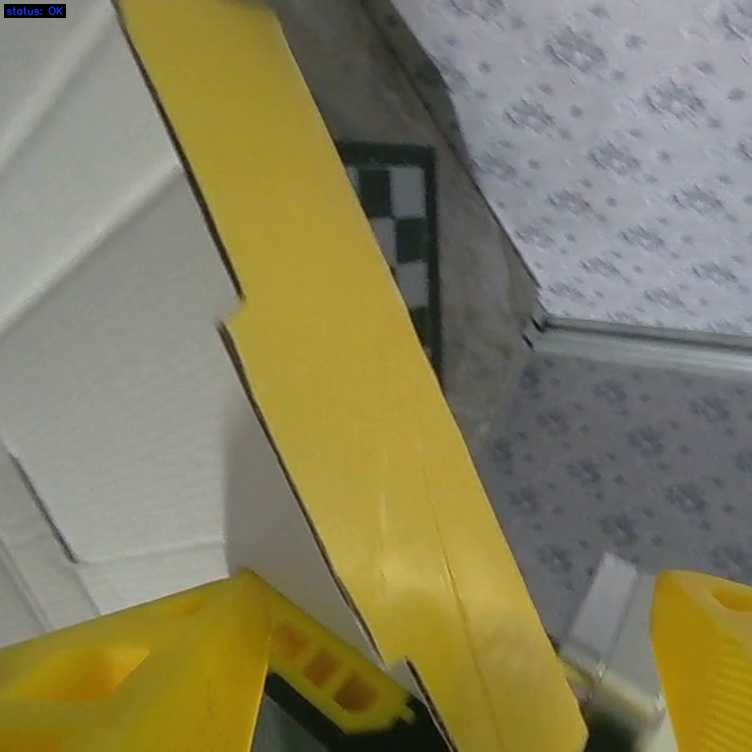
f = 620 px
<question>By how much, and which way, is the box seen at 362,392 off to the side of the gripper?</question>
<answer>left: 13 millimetres</answer>
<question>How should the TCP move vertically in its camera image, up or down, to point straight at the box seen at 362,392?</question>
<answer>up</answer>
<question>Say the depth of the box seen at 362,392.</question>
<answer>approx. 84 millimetres</answer>
